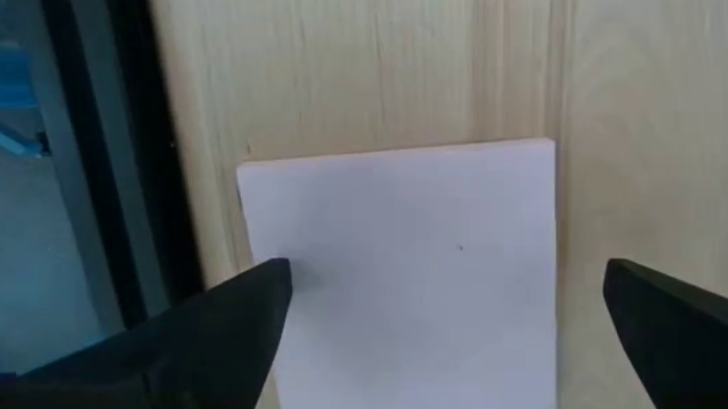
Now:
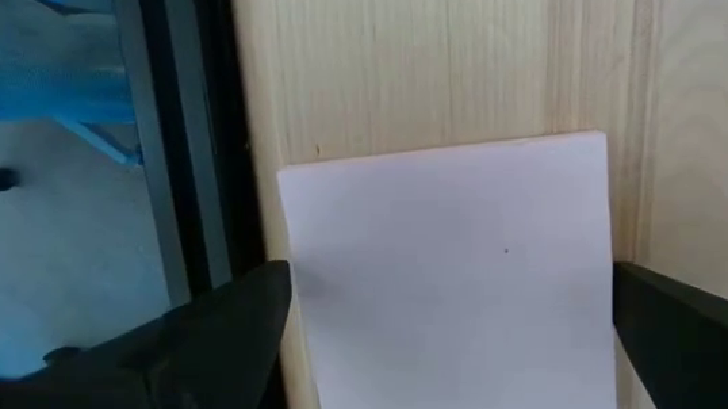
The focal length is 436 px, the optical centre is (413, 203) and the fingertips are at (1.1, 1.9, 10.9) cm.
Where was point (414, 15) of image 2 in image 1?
[344, 17]
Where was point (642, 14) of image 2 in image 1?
[556, 22]
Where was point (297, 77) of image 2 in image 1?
[224, 75]
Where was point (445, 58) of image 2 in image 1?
[376, 60]
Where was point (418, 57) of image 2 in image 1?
[349, 58]
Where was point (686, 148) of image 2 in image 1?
[597, 143]
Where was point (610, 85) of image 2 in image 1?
[531, 87]
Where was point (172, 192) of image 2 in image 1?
[89, 188]
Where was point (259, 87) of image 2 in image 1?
[183, 83]
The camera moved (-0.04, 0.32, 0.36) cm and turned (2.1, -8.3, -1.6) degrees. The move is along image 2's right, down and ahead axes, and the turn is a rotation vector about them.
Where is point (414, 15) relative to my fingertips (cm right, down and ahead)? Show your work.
Same point in image 1: (344, 17)
Lens distortion: small
With the camera's turn undone = (344, 17) rotated by (-2.1, 8.3, 1.6) degrees = (413, 37)
Parallax in y = 37 − 15 = 22 px
Pixels from centre = 37 − 203 = -166 px
Depth = (focal length × move down − pixels from centre × move ahead) ÷ parallax = (436 × 0.32 − (-166) × 0.36) ÷ 22 = (139.52 − (-59.76)) ÷ 22 = 199.28 ÷ 22 = 9.1 cm
Right of the camera = (x − centre x) × depth ÷ focal length = (414 − 413) × 9.1 ÷ 436 = 0.0 cm
Down from the camera = (y − centre y) × depth ÷ focal length = (15 − 203) × 9.1 ÷ 436 = -3.9 cm
From the fingertips = (right, down, depth) − fingertips = (0.0, -3.9, 9.1) − (1.1, 1.9, 10.9) = (-1.1, -5.8, -1.8) cm
Between the fingers? no
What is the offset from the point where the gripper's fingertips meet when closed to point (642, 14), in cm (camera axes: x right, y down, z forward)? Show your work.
Same point in image 1: (556, 22)
Lens distortion: small, but the parallax is too slight for a reliable depth
Depth ≈ 9.2 cm
Right of the camera = (x − centre x) × depth ÷ focal length = (642 − 413) × 9.2 ÷ 436 = 4.8 cm
Down from the camera = (y − centre y) × depth ÷ focal length = (14 − 203) × 9.2 ÷ 436 = -4.0 cm
From the fingertips = (right, down, depth) − fingertips = (4.8, -4.0, 9.2) − (1.1, 1.9, 10.9) = (3.7, -5.9, -1.7) cm
Between the fingers? no
